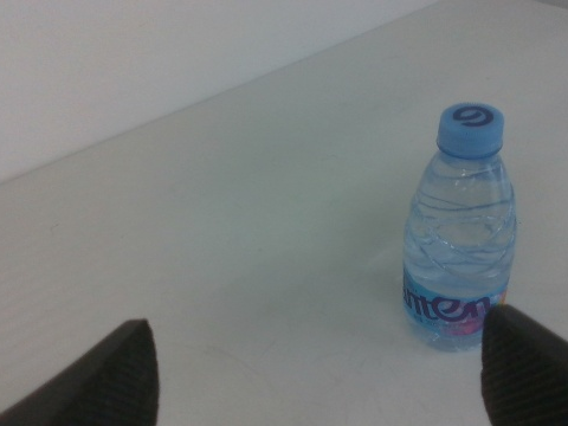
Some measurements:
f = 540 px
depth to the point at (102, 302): 45.0 centimeters
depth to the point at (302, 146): 59.3 centimeters
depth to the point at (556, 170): 47.7 centimeters
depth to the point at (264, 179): 55.6 centimeters
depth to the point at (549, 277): 38.6 centimeters
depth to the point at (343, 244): 45.7 centimeters
